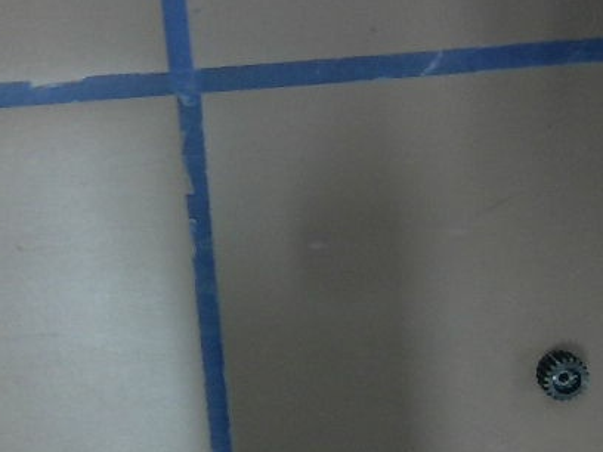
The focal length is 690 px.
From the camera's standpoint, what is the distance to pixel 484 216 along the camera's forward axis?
0.305 m

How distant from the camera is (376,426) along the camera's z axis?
12.63 inches

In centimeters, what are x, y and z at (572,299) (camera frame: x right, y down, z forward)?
(12.5, 3.4, 31.3)

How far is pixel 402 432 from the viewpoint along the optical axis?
32.2 centimetres

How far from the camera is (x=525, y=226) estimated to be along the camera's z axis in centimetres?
30.6

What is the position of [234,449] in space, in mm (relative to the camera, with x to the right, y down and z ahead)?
(-32, 107, 321)

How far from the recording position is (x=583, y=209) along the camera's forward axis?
0.306 metres

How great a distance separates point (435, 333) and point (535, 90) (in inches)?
4.54

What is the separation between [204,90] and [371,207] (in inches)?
3.43

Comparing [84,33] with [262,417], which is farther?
[262,417]

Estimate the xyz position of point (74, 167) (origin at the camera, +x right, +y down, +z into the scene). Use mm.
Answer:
(-97, -25, 296)

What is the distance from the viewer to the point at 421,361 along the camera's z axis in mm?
316

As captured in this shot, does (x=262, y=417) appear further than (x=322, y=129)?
Yes

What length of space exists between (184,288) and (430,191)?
11.8 centimetres

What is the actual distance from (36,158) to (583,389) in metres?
0.267

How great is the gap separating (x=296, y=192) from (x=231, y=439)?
0.121m

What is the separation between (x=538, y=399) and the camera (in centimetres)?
32.1

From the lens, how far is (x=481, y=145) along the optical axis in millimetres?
300

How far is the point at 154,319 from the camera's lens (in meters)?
0.309

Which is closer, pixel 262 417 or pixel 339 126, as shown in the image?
pixel 339 126

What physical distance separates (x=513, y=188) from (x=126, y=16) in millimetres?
180
